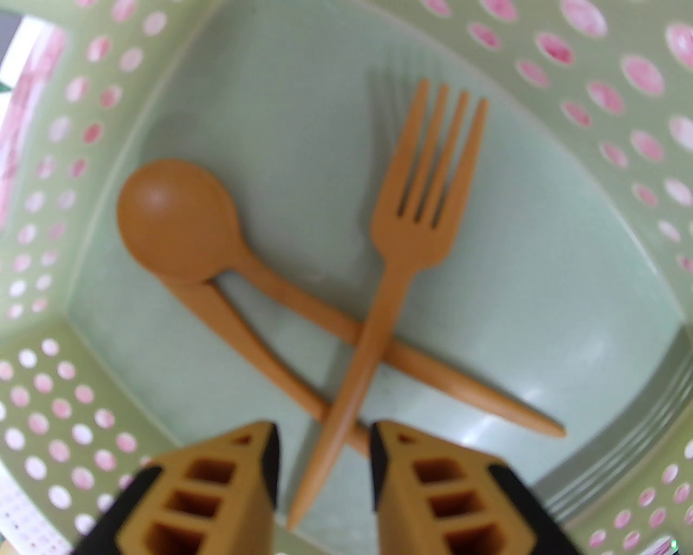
Measured from the fingertips, the green perforated tray at column 54, row 405 is 119 millimetres away.
In this image, the orange-brown fork at column 417, row 215 sits on the gripper's right.
Distance from the fingertips to the spoon at column 178, row 215: 79 millimetres.
From the wrist cam's viewpoint, getting the tool on the orange-brown fork at column 417, row 215 means going up.
The orange-brown fork at column 417, row 215 appears at a camera distance of 95 millimetres.
